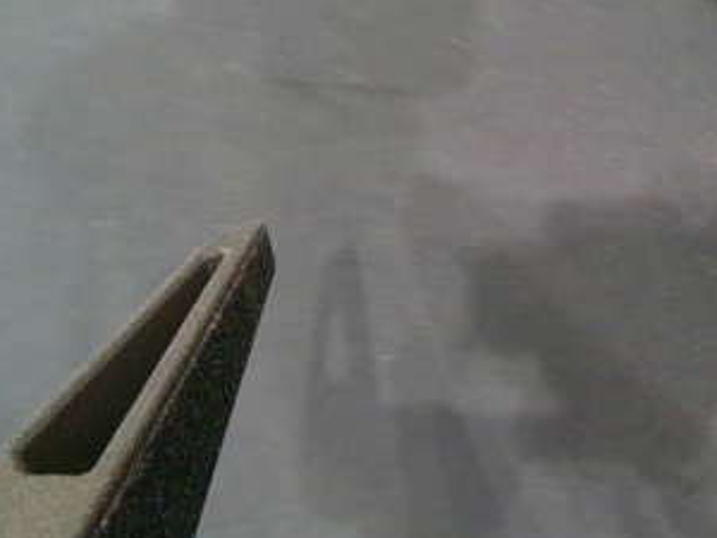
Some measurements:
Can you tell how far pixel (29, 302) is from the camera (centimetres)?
19.3 cm.
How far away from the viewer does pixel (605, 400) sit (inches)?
6.4 in.
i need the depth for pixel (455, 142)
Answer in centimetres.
16.9 cm.
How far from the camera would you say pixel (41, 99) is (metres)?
0.190 m.
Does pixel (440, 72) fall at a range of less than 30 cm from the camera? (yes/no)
Yes.
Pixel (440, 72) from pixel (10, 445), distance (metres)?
0.115 m.
